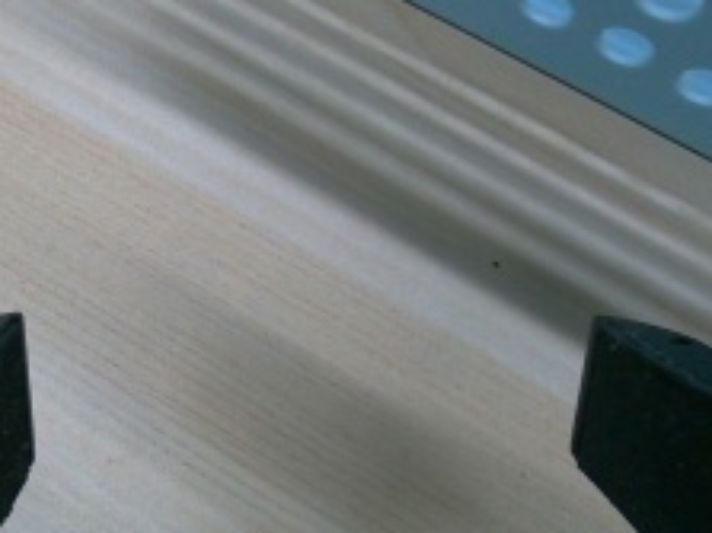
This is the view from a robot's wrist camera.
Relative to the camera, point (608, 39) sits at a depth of 13.3 centimetres.
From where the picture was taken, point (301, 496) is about 13.6 centimetres away.
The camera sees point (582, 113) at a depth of 15.4 centimetres.
